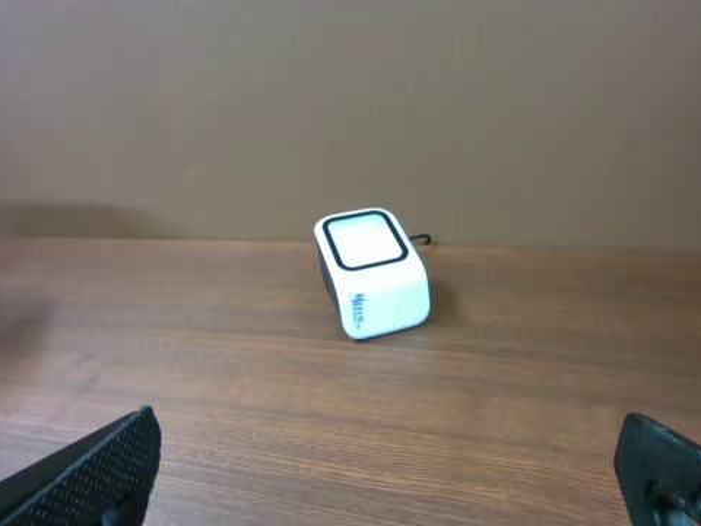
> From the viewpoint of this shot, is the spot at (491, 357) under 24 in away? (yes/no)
yes
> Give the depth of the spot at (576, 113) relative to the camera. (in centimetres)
51 cm, roughly.
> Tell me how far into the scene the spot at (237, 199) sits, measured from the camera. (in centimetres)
About 70 cm from the camera.
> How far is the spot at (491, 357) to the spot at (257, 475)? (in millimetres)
I get 213 mm.
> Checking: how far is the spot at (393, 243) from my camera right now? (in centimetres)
48 cm from the camera.
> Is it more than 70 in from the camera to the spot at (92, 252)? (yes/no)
no
